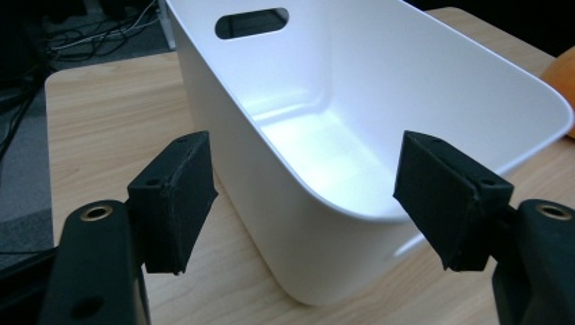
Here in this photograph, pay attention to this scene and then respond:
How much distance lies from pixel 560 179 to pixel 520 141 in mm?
230

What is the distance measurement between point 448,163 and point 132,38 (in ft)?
6.278

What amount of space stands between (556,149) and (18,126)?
1.605 m

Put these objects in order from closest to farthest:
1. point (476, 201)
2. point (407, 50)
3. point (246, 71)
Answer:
1. point (476, 201)
2. point (407, 50)
3. point (246, 71)

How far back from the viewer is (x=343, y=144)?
342 millimetres

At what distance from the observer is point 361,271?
168 mm

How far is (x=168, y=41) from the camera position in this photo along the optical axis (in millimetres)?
1602

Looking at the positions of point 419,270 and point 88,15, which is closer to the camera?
point 419,270

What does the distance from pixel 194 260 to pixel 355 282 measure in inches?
5.24

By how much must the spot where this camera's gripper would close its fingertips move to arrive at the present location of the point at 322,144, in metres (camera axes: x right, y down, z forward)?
(0.035, -0.017, 0.230)

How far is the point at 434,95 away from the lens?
0.849ft

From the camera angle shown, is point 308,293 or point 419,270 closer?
point 308,293

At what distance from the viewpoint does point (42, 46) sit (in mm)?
1341

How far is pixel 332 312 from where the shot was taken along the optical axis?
228 millimetres

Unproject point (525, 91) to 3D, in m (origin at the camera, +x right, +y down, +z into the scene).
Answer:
(0.163, -0.049, 0.201)

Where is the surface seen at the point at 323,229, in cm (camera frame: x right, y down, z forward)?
(1.5, 2.9, 12.7)

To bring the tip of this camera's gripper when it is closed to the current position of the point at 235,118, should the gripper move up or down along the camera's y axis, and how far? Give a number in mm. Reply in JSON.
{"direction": "up", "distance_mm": 20}

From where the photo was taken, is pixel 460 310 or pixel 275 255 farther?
pixel 460 310

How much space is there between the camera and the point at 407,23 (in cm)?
26.4

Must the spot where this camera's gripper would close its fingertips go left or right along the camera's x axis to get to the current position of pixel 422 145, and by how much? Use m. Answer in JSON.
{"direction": "right", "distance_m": 0.038}

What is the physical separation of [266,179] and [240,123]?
0.033 metres

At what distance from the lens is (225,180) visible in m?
0.254

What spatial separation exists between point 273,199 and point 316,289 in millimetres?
72

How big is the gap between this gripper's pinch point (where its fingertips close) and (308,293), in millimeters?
128

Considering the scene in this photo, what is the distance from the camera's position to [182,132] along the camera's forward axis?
12.89 inches

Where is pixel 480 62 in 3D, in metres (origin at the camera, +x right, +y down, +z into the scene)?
(0.146, -0.076, 0.221)

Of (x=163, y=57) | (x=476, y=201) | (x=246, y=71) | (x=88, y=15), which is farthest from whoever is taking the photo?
(x=88, y=15)
